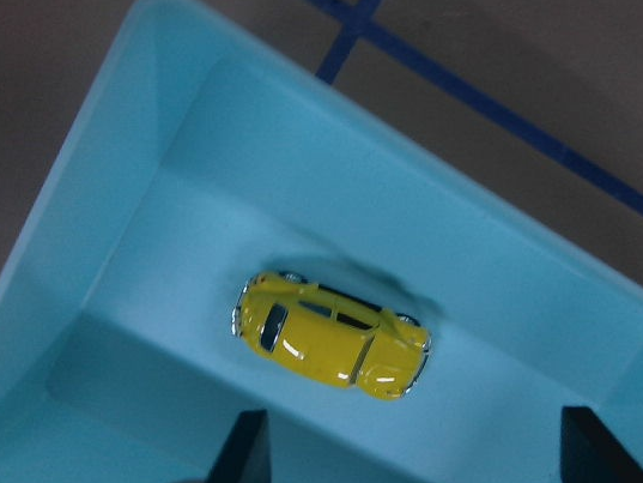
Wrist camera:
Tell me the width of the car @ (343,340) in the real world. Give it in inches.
1.9 inches
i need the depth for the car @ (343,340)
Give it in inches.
11.4 inches
